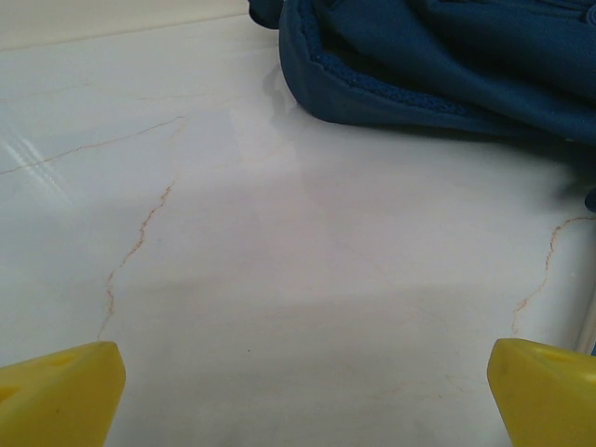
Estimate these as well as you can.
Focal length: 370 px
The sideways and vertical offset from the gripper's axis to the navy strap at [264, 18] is 3.0 cm to the left and 9.3 cm up.
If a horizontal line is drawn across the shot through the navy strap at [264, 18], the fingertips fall below it.
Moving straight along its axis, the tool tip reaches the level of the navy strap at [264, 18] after 25.3 cm.
